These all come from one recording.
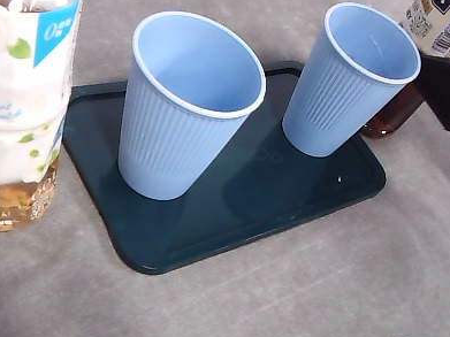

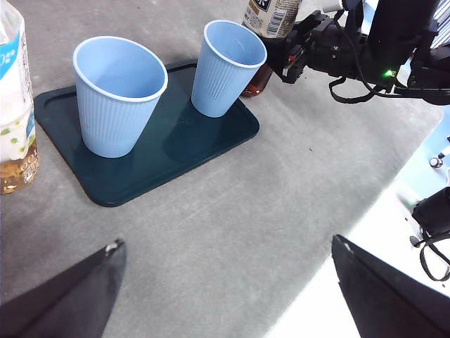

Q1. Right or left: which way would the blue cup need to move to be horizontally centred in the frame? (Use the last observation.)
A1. Right.

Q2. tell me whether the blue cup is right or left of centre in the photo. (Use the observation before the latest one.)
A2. Right.

